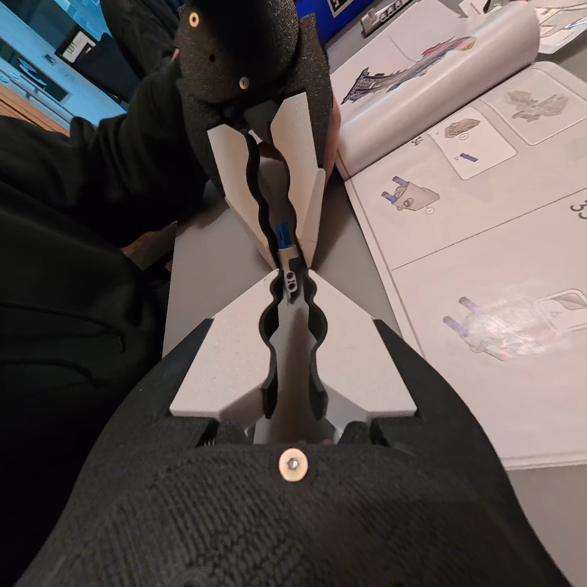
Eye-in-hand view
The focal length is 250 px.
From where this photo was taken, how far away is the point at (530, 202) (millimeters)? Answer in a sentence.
The picture puts the point at (530, 202) at a depth of 123 mm.
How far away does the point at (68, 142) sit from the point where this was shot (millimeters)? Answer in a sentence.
Measured from the camera, the point at (68, 142) is 294 mm away.
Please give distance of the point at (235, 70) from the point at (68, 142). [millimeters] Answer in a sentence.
From the point at (235, 70) to the point at (68, 142) it is 286 mm.
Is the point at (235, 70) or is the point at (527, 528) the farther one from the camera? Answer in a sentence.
Of the two, the point at (235, 70) and the point at (527, 528), the farther is the point at (235, 70).
